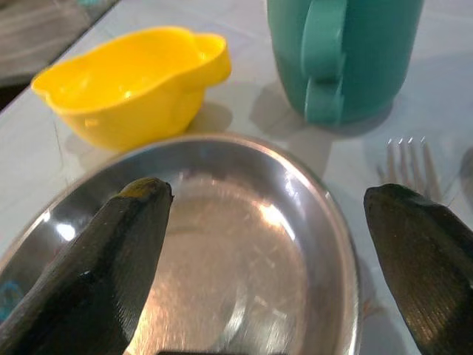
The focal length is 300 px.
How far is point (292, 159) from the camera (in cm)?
14.7
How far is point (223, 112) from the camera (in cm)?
23.3
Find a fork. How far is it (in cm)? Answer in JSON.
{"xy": [404, 173], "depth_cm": 16.0}
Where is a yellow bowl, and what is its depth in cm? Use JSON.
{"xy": [130, 72], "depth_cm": 23.7}
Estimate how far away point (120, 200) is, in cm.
7.9
